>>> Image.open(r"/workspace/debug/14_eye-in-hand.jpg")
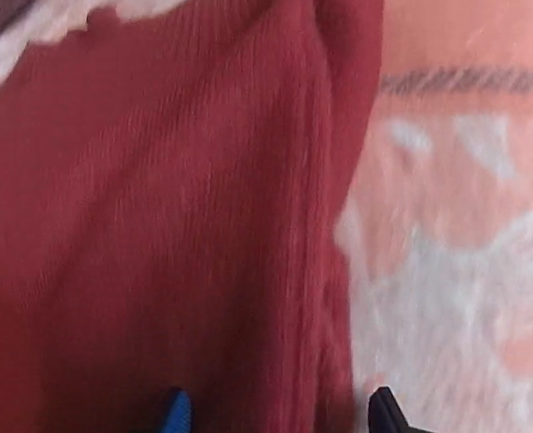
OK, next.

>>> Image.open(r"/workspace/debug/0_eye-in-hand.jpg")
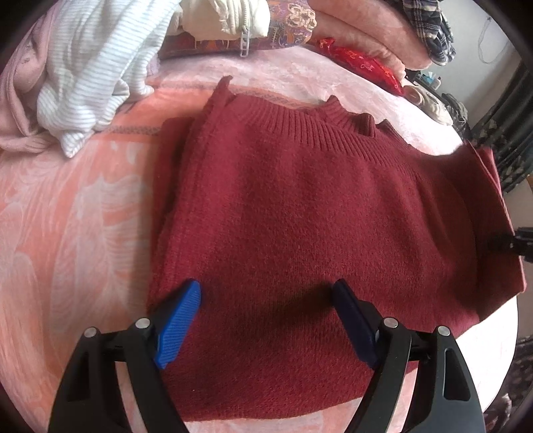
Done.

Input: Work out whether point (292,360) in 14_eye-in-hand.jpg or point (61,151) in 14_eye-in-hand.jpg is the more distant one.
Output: Point (61,151) in 14_eye-in-hand.jpg, it's more distant.
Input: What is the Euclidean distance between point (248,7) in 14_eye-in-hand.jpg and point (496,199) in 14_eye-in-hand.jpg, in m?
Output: Around 0.147 metres.
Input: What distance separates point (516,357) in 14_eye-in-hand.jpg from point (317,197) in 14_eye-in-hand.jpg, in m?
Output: 0.084 metres or so.
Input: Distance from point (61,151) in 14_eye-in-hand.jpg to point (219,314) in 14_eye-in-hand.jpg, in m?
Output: The distance is about 0.147 metres.
